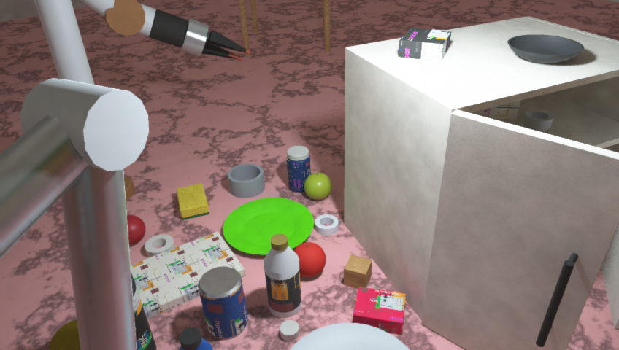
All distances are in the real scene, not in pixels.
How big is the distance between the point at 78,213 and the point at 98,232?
2.5cm

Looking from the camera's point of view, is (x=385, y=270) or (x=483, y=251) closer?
(x=483, y=251)

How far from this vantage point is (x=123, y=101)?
0.378 metres

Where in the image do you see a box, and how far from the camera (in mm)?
(379,309), 817 mm

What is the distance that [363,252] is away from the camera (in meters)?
0.988

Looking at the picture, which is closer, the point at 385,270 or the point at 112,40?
the point at 385,270

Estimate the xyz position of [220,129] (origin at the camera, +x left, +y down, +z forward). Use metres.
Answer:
(0.296, -0.151, 1.514)

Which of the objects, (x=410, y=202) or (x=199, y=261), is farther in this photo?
(x=199, y=261)

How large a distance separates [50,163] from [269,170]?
94.2 cm

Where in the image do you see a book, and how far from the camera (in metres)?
(179, 273), 0.927 metres

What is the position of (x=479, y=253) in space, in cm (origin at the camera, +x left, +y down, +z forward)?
(-24.8, 11.4, 66.6)

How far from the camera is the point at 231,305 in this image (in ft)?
2.537

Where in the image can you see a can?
(223, 302)

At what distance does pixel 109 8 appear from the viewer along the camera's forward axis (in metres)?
1.028

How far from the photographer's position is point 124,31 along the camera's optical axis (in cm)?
106.6

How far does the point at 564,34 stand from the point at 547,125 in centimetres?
18.9

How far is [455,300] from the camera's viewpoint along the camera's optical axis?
741 mm

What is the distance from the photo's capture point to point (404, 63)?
767 millimetres

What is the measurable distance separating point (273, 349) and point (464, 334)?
32.3 centimetres

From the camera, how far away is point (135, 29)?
1.076m
